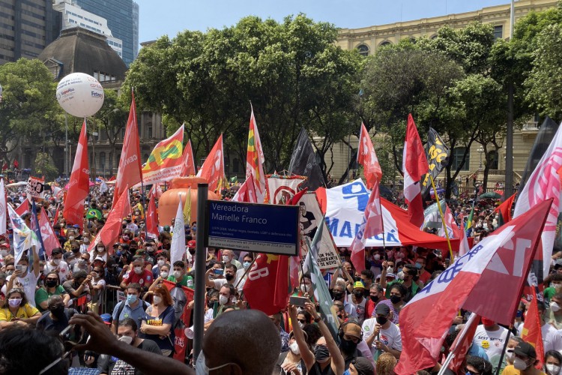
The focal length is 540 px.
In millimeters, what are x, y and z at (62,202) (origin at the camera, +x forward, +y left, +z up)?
(22359, 9081, -639)

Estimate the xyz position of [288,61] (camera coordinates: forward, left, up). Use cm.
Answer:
(2842, -42, 667)

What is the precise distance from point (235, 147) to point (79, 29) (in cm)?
5032

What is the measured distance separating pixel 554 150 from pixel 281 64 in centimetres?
2257

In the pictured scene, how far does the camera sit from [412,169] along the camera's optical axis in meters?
10.5

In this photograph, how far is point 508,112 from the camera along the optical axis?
27.2 m

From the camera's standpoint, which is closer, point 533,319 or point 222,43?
point 533,319

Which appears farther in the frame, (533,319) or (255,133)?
(255,133)

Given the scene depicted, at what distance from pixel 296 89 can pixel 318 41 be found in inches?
112

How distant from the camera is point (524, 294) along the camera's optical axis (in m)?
7.02

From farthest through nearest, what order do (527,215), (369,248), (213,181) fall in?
(213,181)
(369,248)
(527,215)

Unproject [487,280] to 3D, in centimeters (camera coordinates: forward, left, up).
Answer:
(430, -165, -74)

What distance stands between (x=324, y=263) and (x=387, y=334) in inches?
93.8

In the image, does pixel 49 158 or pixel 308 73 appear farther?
pixel 49 158

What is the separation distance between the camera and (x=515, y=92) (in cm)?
2725

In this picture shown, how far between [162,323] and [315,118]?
28.0 m

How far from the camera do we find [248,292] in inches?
221

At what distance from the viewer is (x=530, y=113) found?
94.8ft

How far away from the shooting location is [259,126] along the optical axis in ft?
101

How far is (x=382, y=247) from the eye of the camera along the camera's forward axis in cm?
1150

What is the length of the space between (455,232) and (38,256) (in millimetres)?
7814

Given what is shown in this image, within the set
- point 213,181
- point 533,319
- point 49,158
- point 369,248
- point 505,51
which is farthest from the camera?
point 49,158

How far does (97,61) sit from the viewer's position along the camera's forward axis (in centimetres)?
7938
